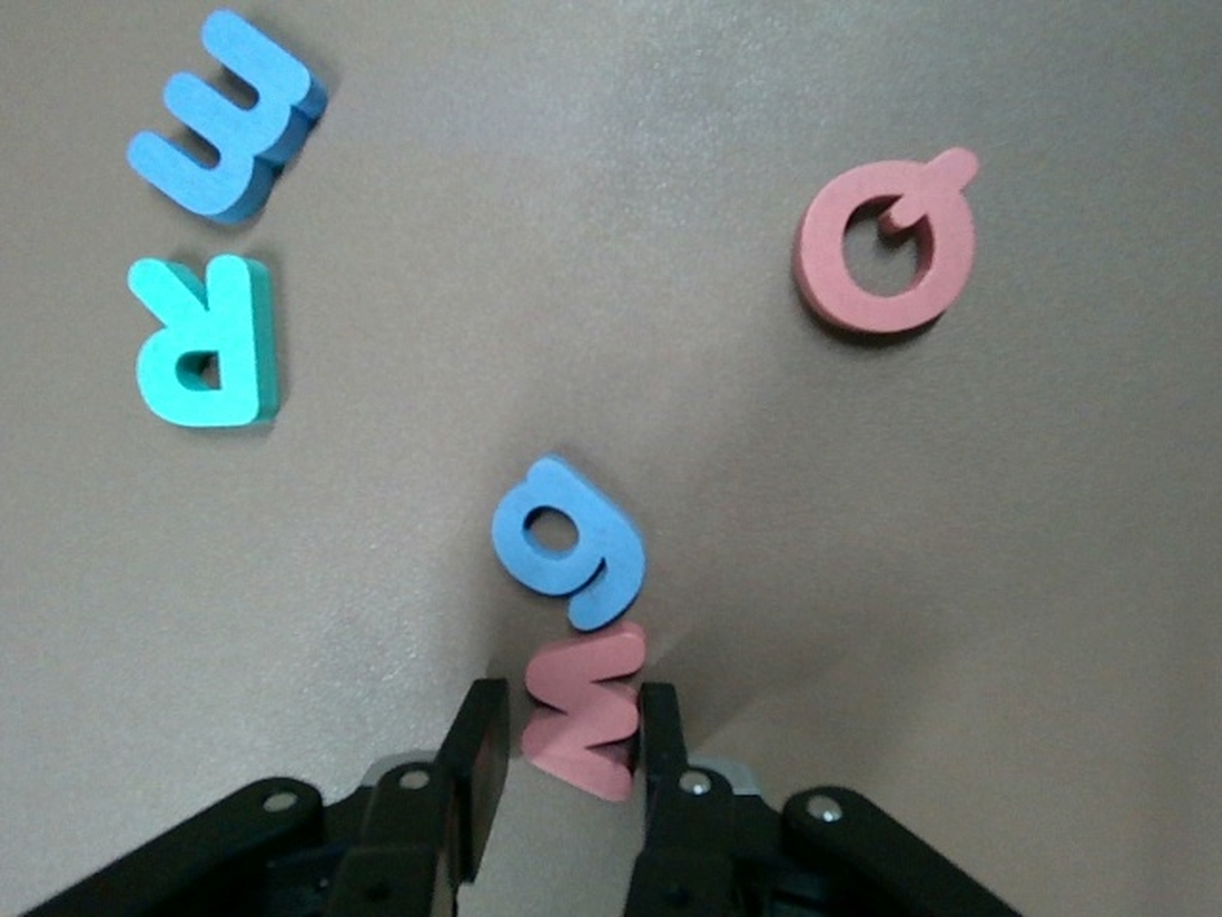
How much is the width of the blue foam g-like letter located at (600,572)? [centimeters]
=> roughly 3.3 centimeters
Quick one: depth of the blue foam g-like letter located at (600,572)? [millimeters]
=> Maybe 152 millimeters.
